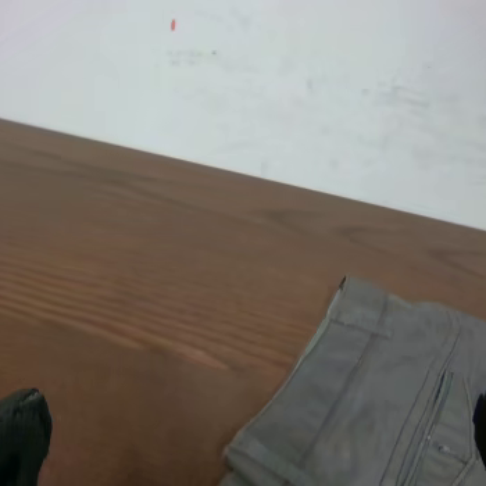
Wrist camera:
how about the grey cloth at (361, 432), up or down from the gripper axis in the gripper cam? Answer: down
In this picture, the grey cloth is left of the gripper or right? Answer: right
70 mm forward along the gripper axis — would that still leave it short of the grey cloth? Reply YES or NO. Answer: YES
